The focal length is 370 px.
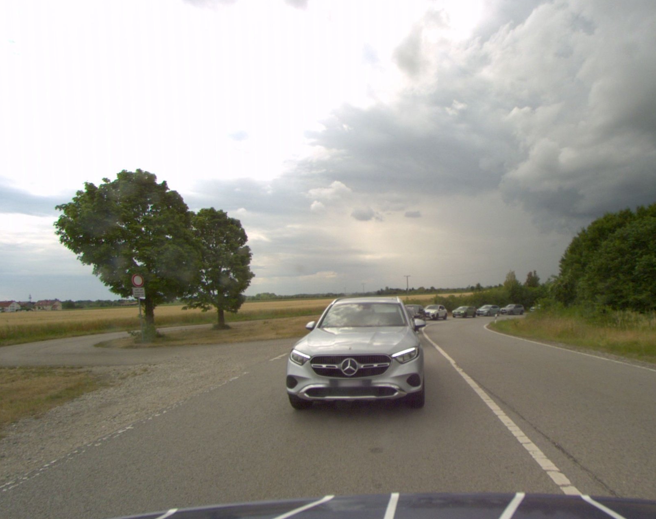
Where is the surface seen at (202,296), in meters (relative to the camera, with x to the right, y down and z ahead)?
(-7.26, 2.39, 24.11)

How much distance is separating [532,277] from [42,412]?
76.9 m

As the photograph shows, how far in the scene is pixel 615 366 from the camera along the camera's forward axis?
26.1ft

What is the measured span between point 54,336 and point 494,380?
95.2 ft

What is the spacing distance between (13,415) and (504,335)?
743 inches

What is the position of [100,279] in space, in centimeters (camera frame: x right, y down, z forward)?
(-1058, 116, 2017)

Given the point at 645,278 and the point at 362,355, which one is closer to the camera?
the point at 362,355

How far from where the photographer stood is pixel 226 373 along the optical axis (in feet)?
32.2

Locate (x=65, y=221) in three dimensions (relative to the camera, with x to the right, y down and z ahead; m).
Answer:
(-10.75, -1.37, 18.36)

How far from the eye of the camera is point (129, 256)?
18674mm

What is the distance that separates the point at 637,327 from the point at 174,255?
71.2 ft

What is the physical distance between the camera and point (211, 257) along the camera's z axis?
29.5 metres

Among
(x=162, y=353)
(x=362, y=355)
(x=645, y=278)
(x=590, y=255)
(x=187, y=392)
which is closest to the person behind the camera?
(x=362, y=355)

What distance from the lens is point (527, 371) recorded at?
762 cm

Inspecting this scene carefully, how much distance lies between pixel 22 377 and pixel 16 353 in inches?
374

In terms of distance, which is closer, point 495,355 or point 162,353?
point 495,355

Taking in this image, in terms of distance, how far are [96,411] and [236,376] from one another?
2867 mm

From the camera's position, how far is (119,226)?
1893cm

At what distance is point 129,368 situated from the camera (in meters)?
11.9

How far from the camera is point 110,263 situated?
19.4 metres

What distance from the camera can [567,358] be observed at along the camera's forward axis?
953 cm

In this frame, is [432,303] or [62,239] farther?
[432,303]

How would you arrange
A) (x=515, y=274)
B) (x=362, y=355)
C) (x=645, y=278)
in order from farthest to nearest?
1. (x=515, y=274)
2. (x=645, y=278)
3. (x=362, y=355)
